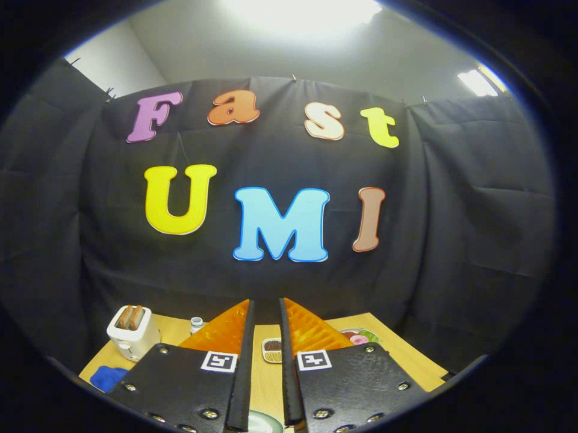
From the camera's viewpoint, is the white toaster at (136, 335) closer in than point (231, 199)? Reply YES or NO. YES
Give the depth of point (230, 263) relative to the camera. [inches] 25.5 in
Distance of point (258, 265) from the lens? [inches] 26.4 in
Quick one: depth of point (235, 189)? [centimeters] 65.8 cm
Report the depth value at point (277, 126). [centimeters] 69.5 cm
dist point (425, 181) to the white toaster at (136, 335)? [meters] 1.373 m
